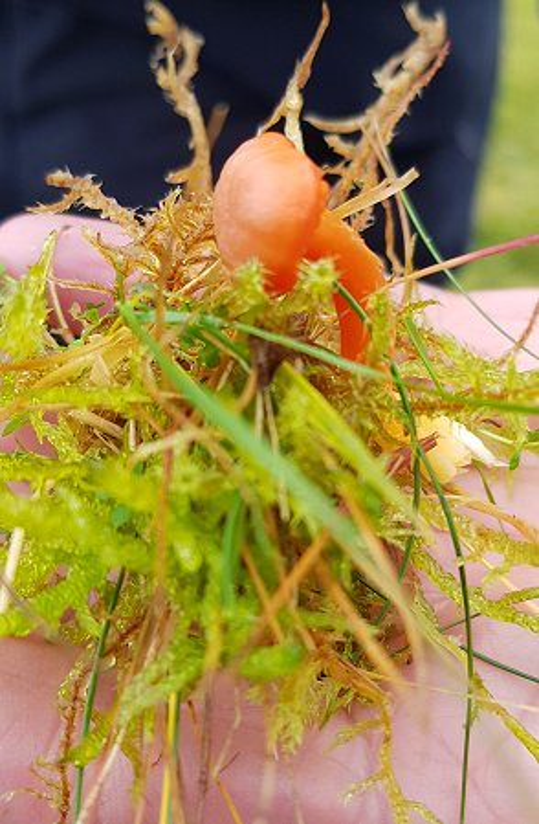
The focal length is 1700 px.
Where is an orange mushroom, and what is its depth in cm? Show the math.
Position in the image: (290, 226)
Opposite edges: (231, 155), (365, 342)
Size in pixels = sqrt((365 - 231)^2 + (342 - 155)^2) = 230 px
Physical size ≈ 3.0 cm
Depth = focal length * physical size / size in pixels = 1700 * 3.0 / 230 = 22.2 cm
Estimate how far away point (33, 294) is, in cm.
23.3
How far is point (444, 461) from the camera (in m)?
0.264
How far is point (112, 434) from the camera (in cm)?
24.7
